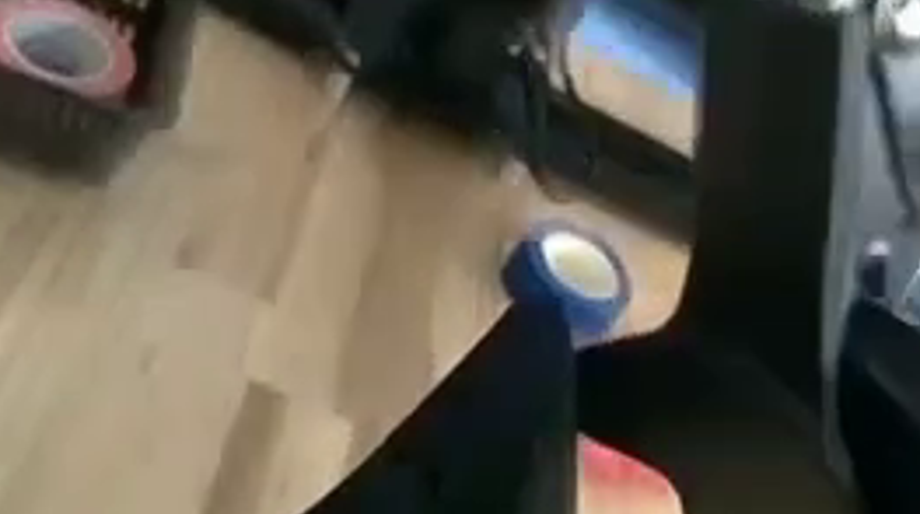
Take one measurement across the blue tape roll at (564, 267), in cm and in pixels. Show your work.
Physical size ≈ 5.9 cm
Opposite edges: (519, 245), (623, 309)
Apparent size = √((623 - 519)² + (309 - 245)²) = 122 px
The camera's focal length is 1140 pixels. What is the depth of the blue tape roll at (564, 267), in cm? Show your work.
Distance = focal length × physical size / apparent size = 1140 × 5.9 / 122 = 55.1 cm
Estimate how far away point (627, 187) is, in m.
0.607
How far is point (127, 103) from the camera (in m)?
0.437
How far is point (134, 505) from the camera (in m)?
0.341
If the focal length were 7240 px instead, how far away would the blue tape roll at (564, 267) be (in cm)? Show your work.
Distance = focal length × physical size / apparent size = 7240 × 5.9 / 122 = 350.1 cm
